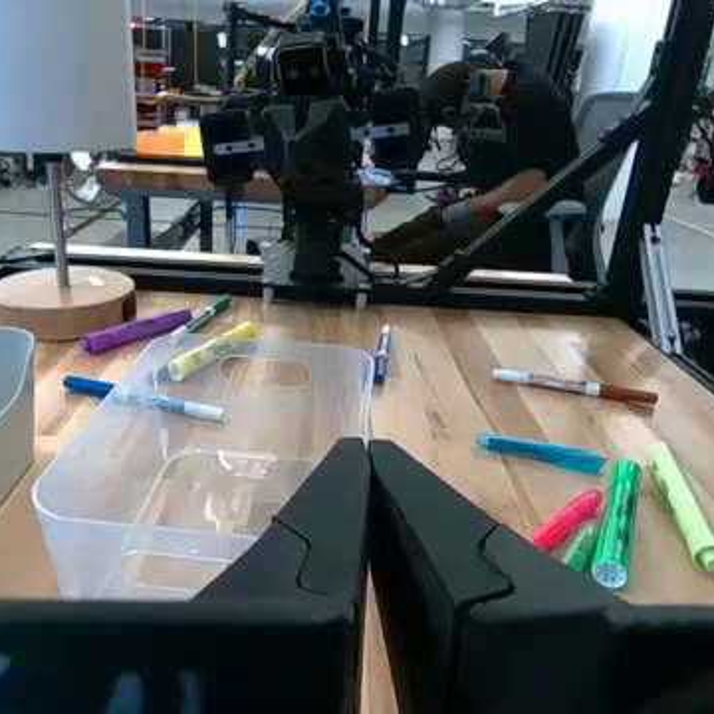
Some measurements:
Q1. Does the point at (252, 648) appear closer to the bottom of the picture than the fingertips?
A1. yes

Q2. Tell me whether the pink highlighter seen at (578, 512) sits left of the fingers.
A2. no

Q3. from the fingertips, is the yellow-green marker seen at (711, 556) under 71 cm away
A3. yes

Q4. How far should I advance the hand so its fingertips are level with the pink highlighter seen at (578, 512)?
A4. 9.2 in

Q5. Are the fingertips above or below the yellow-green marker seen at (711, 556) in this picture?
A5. above

